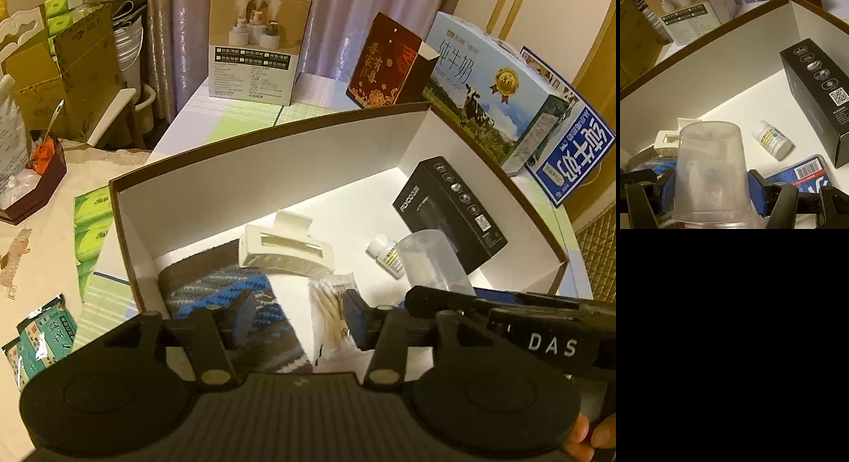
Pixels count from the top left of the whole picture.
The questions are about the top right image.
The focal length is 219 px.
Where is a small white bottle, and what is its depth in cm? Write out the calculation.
Location: (772, 143)
Opposite edges: (755, 126), (788, 153)
Apparent span = sqrt((788 - 755)^2 + (153 - 126)^2) = 43 px
True span ≈ 5.1 cm
Distance = focal length * true span / apparent span = 219 * 5.1 / 43 = 26.0 cm
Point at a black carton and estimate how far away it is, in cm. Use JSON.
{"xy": [829, 100], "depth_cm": 17.4}
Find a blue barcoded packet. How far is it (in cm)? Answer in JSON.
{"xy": [802, 176], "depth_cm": 19.7}
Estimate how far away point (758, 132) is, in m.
0.257
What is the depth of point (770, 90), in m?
0.310
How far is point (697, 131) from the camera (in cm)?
14.4
